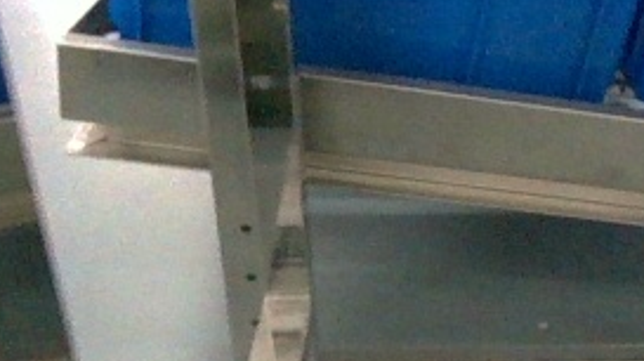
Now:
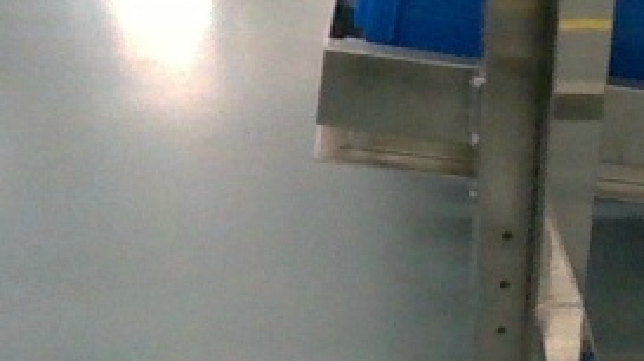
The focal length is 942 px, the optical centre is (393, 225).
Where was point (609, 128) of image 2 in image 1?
[349, 122]
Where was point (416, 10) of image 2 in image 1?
[159, 5]
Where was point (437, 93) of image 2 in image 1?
[176, 87]
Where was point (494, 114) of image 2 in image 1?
[215, 108]
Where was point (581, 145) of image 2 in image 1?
[282, 138]
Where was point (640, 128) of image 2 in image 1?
[382, 122]
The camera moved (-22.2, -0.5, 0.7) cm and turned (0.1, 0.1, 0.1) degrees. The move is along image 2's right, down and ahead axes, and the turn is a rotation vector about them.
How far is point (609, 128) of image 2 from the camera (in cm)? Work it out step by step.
Match in image 1: (349, 122)
Lens distortion: small
Corrected for the turn = (349, 122) rotated by (-0.1, -0.1, -0.1) degrees = (347, 124)
Shift in x = 347 - 609 = -262 px
Pixels from centre = 347 - 393 = -46 px
Depth = (focal length × move right - pixels from centre × move ahead) / shift = (942 × (-22.2) - (-46) × 0.7) / (-262) = (-20912.4 - (-32.2)) / (-262) = -20880.2 / (-262) = 79.7 cm
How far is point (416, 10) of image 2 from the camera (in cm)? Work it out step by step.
Match in image 1: (159, 5)
Lens distortion: small
Corrected for the turn = (159, 5) rotated by (-0.1, -0.1, -0.1) degrees = (157, 7)
Shift in x = 157 - 416 = -259 px
Pixels from centre = 157 - 393 = -236 px
Depth = (focal length × move right - pixels from centre × move ahead) / shift = (942 × (-22.2) - (-236) × 0.7) / (-259) = (-20912.4 - (-165.2)) / (-259) = -20747.2 / (-259) = 80.1 cm
